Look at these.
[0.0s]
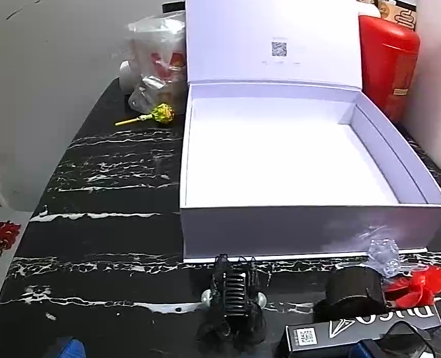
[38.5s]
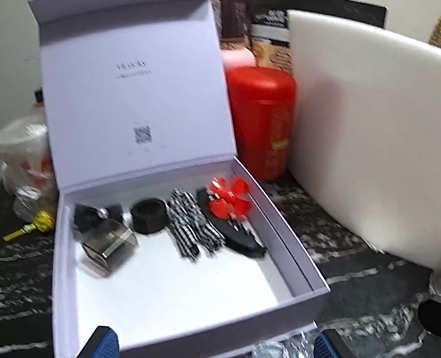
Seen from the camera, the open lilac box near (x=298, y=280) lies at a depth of 11 inches.
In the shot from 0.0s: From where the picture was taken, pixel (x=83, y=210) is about 12 inches away.
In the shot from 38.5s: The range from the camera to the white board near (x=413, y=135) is 11 inches.
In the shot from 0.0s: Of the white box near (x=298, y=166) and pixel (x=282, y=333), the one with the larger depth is the white box near (x=298, y=166).
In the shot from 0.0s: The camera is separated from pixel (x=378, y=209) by 8 inches.
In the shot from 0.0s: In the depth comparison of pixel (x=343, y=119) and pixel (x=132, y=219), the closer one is pixel (x=132, y=219).
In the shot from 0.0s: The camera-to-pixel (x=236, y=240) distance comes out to 9 inches.
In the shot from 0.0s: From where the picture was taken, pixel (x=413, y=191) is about 11 inches away.
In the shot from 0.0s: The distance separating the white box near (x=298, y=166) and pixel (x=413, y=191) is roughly 5 inches.
